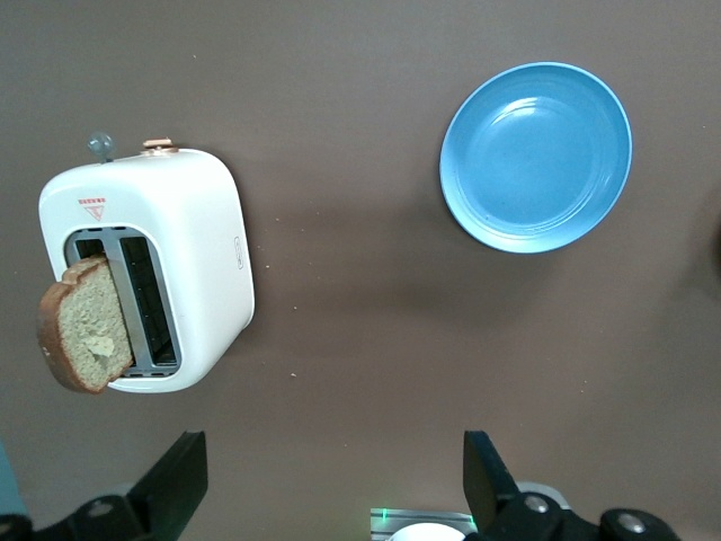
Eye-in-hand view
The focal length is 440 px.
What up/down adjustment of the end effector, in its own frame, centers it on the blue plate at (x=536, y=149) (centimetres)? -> up by 17.2
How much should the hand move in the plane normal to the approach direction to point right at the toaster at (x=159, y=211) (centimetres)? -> left by 16.3, up by 9.8
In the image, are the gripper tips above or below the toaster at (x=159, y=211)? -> below
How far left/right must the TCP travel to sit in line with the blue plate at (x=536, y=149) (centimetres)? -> right by 19.9
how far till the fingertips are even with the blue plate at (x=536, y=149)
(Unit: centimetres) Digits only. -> 32.8
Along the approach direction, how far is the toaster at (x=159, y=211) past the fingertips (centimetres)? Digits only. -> 21.2
